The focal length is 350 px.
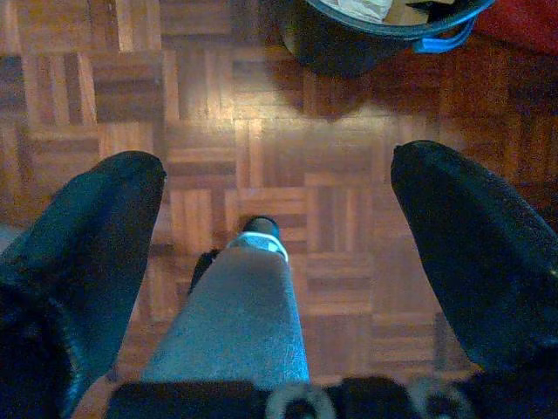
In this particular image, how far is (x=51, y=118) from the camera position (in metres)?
0.64

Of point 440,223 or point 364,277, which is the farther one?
point 364,277

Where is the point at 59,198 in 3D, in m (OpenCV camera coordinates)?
(-0.043, -0.001, 0.069)

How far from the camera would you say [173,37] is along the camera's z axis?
0.62 metres

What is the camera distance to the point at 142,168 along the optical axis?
0.09 meters

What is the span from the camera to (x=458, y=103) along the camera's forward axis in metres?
0.63

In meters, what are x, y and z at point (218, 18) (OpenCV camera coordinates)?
(-0.106, -0.326, 0.611)

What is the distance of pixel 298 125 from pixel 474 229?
0.58 meters

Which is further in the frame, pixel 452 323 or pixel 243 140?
pixel 243 140

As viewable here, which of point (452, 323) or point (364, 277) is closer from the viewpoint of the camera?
point (452, 323)

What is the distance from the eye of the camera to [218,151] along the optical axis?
0.64 m

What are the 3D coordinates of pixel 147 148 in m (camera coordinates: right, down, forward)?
(-0.240, -0.104, 0.644)

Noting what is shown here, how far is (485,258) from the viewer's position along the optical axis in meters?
0.07

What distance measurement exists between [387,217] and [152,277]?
18.01 inches

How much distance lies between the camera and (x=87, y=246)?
0.06 meters

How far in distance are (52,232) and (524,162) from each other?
0.77 metres

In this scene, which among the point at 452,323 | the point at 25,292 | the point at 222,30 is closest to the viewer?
the point at 25,292

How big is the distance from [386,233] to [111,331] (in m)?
0.63

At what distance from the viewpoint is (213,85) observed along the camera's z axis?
62.7cm

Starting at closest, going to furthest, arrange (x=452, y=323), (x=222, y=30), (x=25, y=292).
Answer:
1. (x=25, y=292)
2. (x=452, y=323)
3. (x=222, y=30)

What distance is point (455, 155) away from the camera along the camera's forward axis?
0.263 feet

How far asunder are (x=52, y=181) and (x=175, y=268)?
28.1 centimetres

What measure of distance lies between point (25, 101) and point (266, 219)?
48.9 centimetres
